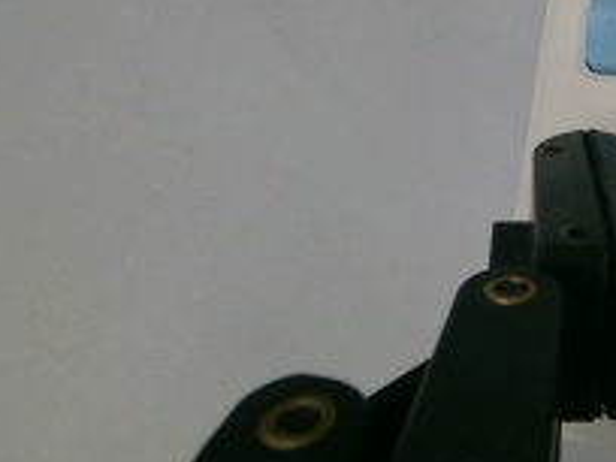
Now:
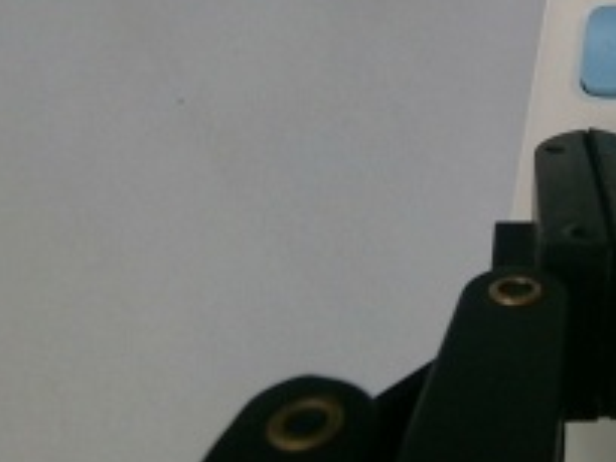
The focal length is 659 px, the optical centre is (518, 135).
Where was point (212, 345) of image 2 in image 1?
[272, 175]
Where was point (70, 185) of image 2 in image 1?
[135, 59]
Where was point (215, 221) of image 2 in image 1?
[272, 74]
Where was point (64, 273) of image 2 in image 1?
[132, 131]
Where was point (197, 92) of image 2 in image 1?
out of view
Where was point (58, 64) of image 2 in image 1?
out of view
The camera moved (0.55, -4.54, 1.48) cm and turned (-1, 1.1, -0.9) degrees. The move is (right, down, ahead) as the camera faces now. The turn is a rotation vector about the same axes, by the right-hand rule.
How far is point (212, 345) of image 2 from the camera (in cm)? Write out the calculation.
Same point in image 1: (272, 175)
Lens distortion: small
Without the rotation = (272, 175) rotated by (1, -1.1, 0.9) degrees = (257, 160)
Parallax in y = 160 - 345 = -185 px
Pixels from centre = 160 - 135 = 25 px
Depth = (focal length × move down - pixels from centre × move ahead) / parallax = (659 × (-4.54) - 25 × 1.48) / (-185) = (-2991.86 - 37) / (-185) = -3028.86 / (-185) = 16.4 cm
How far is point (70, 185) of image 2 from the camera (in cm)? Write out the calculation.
Same point in image 1: (135, 59)
Lens distortion: small
Without the rotation = (135, 59) rotated by (1, -1.1, 0.9) degrees = (118, 40)
Parallax in y = 40 - 185 = -145 px
Pixels from centre = 40 - 135 = -95 px
Depth = (focal length × move down - pixels from centre × move ahead) / parallax = (659 × (-4.54) - (-95) × 1.48) / (-145) = (-2991.86 - (-140.6)) / (-145) = -2851.26 / (-145) = 19.7 cm
